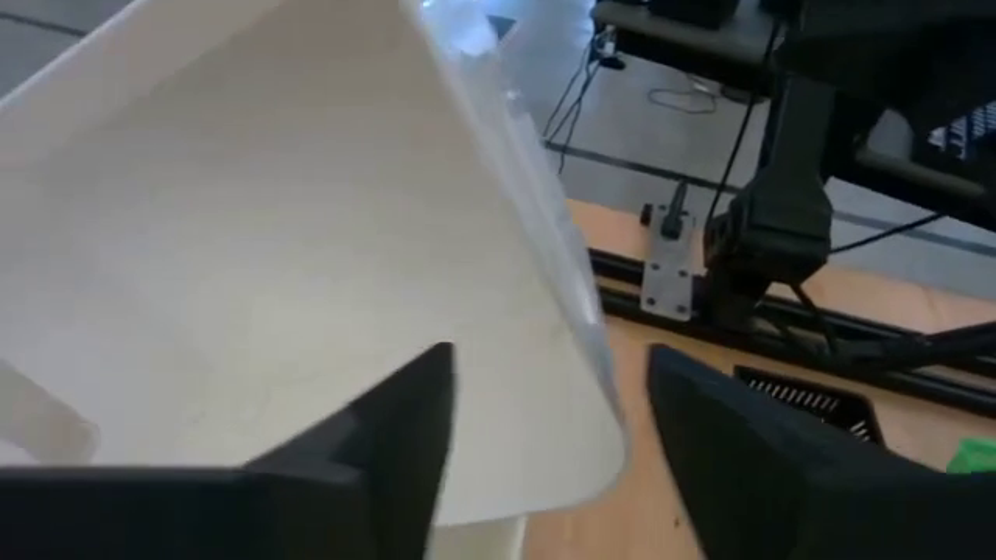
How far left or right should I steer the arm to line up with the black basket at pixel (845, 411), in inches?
right by 11.3 inches
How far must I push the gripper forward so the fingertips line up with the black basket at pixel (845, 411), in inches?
about 10.8 inches
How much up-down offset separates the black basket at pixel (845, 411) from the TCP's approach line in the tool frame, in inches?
down by 7.7 inches
